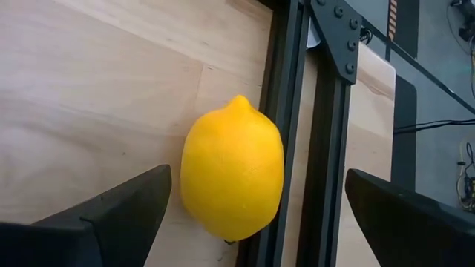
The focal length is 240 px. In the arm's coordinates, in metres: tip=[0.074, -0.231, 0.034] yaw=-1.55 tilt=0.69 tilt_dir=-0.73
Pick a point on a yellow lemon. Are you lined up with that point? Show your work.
Yellow lemon: pixel (231, 178)
Spot straight below the gripper: (260, 175)
Offset right in the image: about -0.012 m
Offset up in the image: about -0.001 m
Image right, in the arm's axes = (cos(yaw), sin(yaw)) = (cos(-1.55), sin(-1.55)) = (0.021, -1.000)
Image up, in the arm's axes = (-sin(yaw), cos(yaw)) = (1.000, 0.021)
Move = offset right * image right + offset up * image up = -0.012 * (0.021, -1.000) + (-0.001) * (1.000, 0.021) = (-0.001, 0.012) m
Target = tip + move = (0.074, -0.231) + (-0.001, 0.012) = (0.073, -0.219) m
Distance to move = sqrt((-0.001)^2 + 0.012^2) = 0.012 m
Lined up (within 0.02 m)? 0.012 < 0.02, so yes
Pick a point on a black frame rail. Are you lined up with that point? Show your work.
Black frame rail: pixel (286, 111)
Spot straight below the gripper: (260, 175)
Offset right in the image: about 0.047 m
Offset up in the image: about 0.042 m
Image right, in the arm's axes = (cos(yaw), sin(yaw)) = (cos(-1.55), sin(-1.55)) = (0.021, -1.000)
Image up, in the arm's axes = (-sin(yaw), cos(yaw)) = (1.000, 0.021)
Move = offset right * image right + offset up * image up = 0.047 * (0.021, -1.000) + 0.042 * (1.000, 0.021) = (0.043, -0.046) m
Target = tip + move = (0.074, -0.231) + (0.043, -0.046) = (0.117, -0.277) m
Distance to move = sqrt(0.043^2 + (-0.046)^2) = 0.063 m
Lined up (within 0.02 m)? 0.063 >= 0.02, so no
